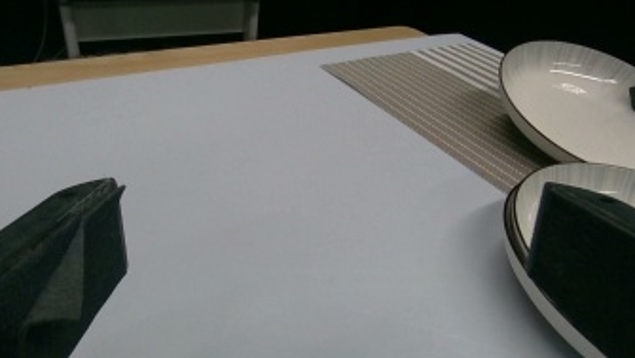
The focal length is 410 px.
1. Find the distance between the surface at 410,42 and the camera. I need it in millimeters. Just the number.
589
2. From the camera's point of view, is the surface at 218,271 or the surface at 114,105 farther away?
surface at 114,105
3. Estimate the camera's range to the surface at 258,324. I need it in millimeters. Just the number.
198
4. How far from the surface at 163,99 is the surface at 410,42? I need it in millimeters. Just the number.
373
